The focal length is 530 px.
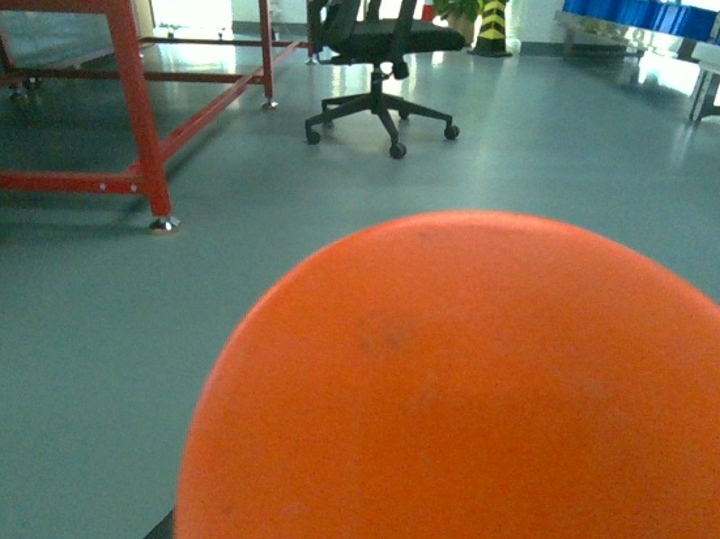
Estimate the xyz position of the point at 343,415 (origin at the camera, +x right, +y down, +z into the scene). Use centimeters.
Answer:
(-0.2, 2.0, 7.2)

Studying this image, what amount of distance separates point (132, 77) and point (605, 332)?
1368mm

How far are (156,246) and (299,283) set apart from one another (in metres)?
1.39

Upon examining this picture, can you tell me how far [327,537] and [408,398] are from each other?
20 mm

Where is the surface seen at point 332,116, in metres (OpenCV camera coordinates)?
(-0.112, -0.619, 2.140)

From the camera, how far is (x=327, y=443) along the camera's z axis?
0.07m

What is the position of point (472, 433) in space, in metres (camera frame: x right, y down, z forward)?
(0.015, 0.022, 0.070)

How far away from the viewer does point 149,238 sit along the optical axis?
1417mm

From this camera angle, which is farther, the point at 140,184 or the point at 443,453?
the point at 140,184

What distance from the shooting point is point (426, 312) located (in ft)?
0.26

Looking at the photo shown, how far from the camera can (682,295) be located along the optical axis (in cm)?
8.0

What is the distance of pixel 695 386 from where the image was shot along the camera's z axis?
7.1 cm

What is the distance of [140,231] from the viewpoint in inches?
57.00

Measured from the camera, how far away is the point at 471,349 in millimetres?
76

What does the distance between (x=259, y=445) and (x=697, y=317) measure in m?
0.07

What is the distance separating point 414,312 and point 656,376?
3.5 cm

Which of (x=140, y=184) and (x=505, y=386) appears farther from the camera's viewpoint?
(x=140, y=184)

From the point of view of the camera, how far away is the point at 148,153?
1.34m

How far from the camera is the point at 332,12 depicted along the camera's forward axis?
193.0cm

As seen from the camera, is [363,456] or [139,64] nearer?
[363,456]
